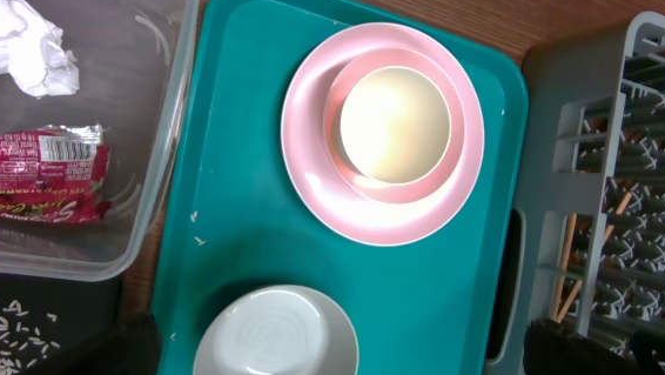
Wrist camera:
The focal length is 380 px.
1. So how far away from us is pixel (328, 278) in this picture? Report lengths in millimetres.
331 mm
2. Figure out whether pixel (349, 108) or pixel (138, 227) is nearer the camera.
pixel (138, 227)
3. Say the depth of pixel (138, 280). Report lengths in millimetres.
292 mm
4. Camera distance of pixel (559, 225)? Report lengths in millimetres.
328 mm
